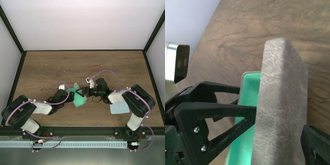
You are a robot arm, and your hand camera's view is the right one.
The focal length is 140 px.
Estimate how far from the lens the raised grey lid at x=281, y=104 is.
(A) 0.181 metres (B) 0.327 metres (C) 0.101 metres (D) 0.590 metres
C

Camera distance of pixel x=208, y=46?
(A) 0.943 metres (B) 0.441 metres (C) 0.206 metres
B

Along the viewing direction, how far away is pixel x=320, y=58?
(A) 0.058 metres (B) 0.164 metres (C) 0.097 metres (D) 0.034 metres
B

If you measured from the camera, would pixel x=283, y=22 or pixel x=318, y=121 be closer?
(A) pixel x=283, y=22 (B) pixel x=318, y=121
B

So how far is the raised grey lid at x=281, y=104 from pixel x=208, y=46?
(A) 0.392 metres (B) 0.713 metres
A

